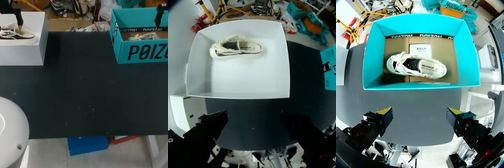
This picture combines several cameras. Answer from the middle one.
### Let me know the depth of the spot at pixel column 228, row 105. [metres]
approximately 0.345 m

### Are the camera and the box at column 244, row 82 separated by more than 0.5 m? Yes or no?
no

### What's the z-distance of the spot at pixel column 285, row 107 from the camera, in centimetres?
approximately 34.0 cm

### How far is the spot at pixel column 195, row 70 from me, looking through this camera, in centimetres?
approximately 25.6 cm

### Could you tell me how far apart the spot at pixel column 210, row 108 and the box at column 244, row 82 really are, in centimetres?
approximately 24.2 cm

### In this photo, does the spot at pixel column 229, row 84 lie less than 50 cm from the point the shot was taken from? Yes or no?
yes

